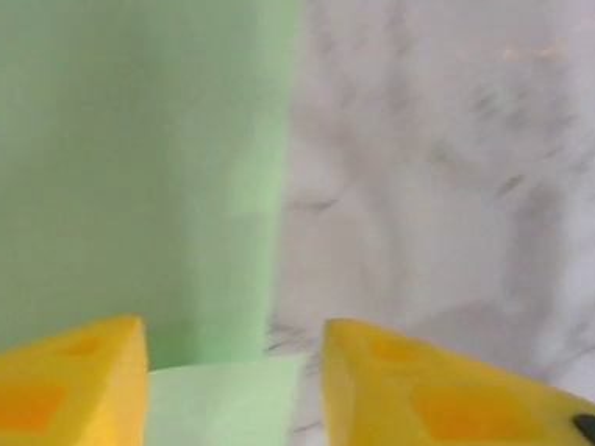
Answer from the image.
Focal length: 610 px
<question>In the wrist view, how should the gripper be shifted to sit in line with the green sheet at (77, 53)? Give it in centimeters. A rough figure will do.</question>
<answer>3 cm left, 3 cm up</answer>
<question>Tell me the horizontal and vertical moves to align the end effector with the paper at (219, 418). Give it in centimeters. A rough figure will do.</question>
<answer>0 cm left, 7 cm down</answer>
<question>fingertips to the green sheet at (77, 53), forward component along the gripper's pointing direction only? Give it in centimeters. A rough figure will do.</question>
<answer>Approximately 5 cm</answer>
